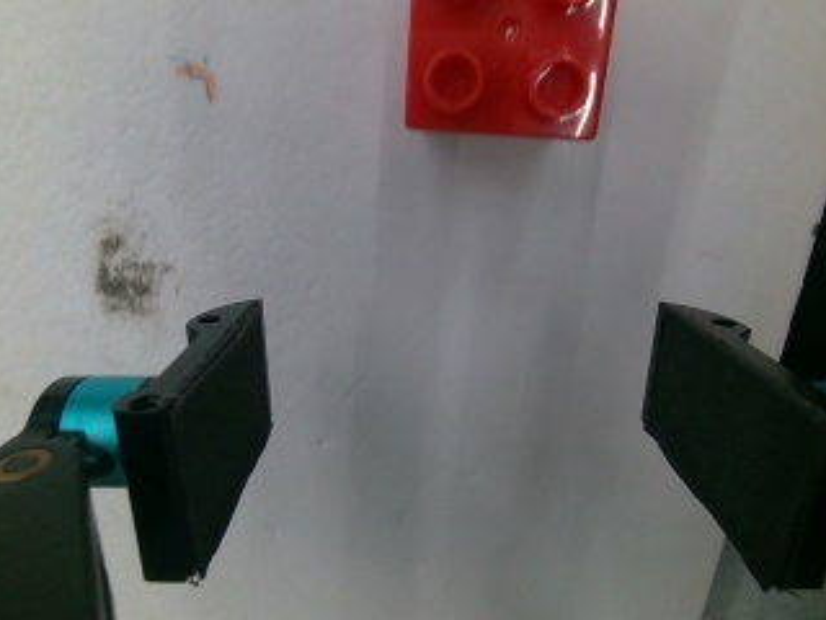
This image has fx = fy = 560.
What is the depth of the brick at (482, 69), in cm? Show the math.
True size ≈ 3.1 cm
Endpoints: (409, 69), (605, 69)
Size in the image = 605 - 409 = 196 px
Depth = focal length * true size / size in the image = 560 * 3.1 / 196 = 8.9 cm
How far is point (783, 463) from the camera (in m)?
0.07
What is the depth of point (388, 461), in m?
0.16
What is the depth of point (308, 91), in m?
0.13
